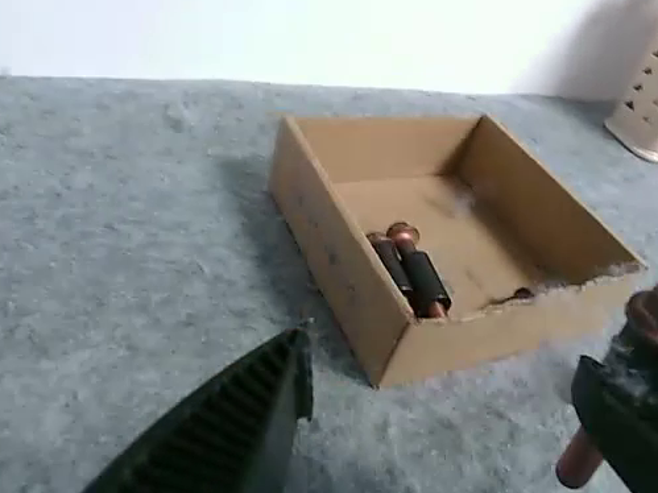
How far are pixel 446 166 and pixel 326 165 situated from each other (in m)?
0.100

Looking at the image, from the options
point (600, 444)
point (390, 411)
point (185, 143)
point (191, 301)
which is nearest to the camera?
point (600, 444)

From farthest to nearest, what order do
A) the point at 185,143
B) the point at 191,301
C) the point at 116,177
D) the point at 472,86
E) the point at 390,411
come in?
1. the point at 472,86
2. the point at 185,143
3. the point at 116,177
4. the point at 191,301
5. the point at 390,411

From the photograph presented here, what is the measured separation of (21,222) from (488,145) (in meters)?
0.297

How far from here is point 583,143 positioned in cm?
55.3

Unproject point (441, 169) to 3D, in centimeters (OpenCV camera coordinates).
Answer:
(8.1, -5.6, 42.9)

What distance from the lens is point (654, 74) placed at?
0.543m

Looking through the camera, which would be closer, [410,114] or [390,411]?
[390,411]

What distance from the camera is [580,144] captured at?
1.804 ft

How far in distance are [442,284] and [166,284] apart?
0.142 metres

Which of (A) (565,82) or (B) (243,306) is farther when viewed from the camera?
(A) (565,82)

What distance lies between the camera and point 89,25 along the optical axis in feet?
1.389

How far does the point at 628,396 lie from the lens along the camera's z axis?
13.2 centimetres

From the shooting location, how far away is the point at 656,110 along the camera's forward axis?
54.3 cm

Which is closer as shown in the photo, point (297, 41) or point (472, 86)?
point (297, 41)

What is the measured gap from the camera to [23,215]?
0.319 meters

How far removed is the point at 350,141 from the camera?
1.225 ft

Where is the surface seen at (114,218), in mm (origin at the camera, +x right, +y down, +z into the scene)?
(-117, -16, 330)

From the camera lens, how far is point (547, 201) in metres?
0.374

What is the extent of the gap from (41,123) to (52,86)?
5.3cm

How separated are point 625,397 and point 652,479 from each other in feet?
0.066

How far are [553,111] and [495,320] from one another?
40.2 centimetres

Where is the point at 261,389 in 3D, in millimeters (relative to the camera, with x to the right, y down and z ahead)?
(-12, 26, 110)
